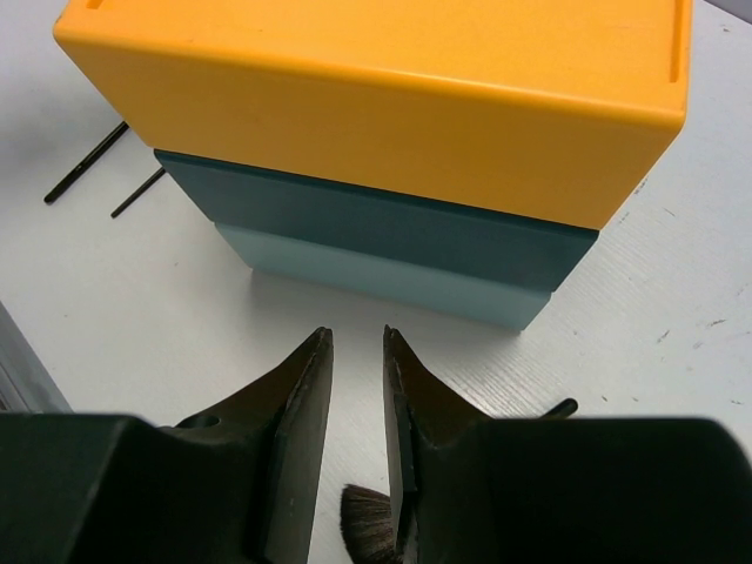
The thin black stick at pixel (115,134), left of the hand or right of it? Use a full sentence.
The side of the gripper that the thin black stick at pixel (115,134) is on is the left.
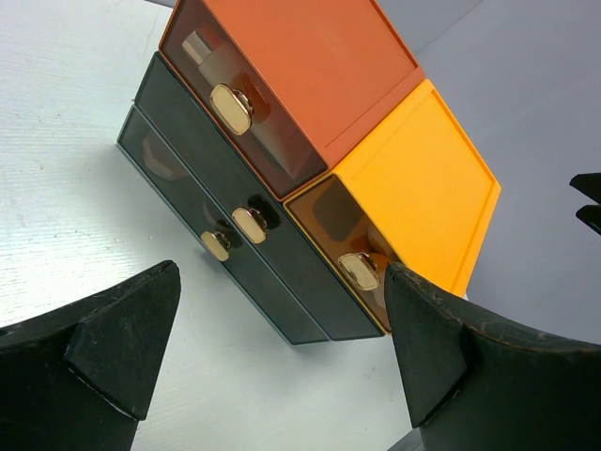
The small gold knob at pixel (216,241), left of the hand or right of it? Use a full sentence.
The side of the gripper that the small gold knob at pixel (216,241) is on is the left.
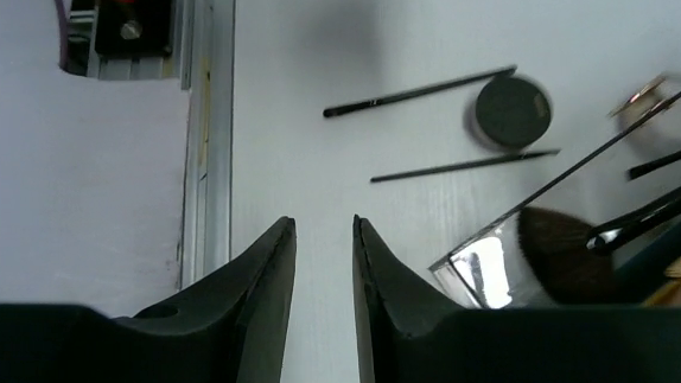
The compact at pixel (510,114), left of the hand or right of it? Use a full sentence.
The side of the gripper that the compact at pixel (510,114) is on is the right.
